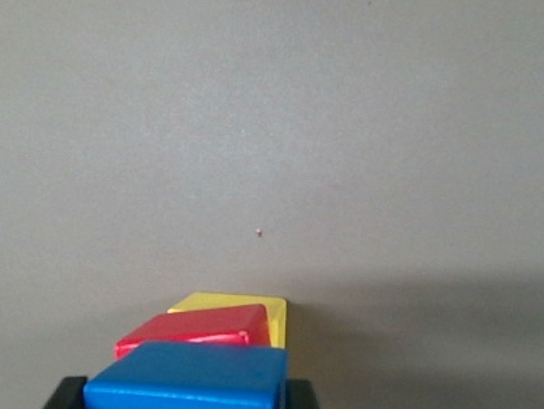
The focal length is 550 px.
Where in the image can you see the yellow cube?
(279, 318)

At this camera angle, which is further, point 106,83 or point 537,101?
point 106,83

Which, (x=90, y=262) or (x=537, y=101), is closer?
(x=537, y=101)

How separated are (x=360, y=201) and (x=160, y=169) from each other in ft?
0.341

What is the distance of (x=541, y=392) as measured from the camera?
0.266 metres

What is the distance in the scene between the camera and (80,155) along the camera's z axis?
0.288 metres

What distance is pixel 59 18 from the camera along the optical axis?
0.943 feet

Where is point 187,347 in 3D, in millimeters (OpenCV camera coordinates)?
(-26, 44, 164)

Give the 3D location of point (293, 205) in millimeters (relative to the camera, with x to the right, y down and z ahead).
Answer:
(10, 1, 277)

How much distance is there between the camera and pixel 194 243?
0.282 metres

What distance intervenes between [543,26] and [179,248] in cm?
20.6

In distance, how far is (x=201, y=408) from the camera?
0.129m

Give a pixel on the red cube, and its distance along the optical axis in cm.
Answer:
(193, 332), 17.9 cm

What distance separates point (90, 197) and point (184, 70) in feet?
0.277

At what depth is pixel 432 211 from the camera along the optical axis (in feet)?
0.887

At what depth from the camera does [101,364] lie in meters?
0.289

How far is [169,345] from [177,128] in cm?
14.3

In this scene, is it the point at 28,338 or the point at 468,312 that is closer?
the point at 468,312

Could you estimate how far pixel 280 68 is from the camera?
27.6 cm
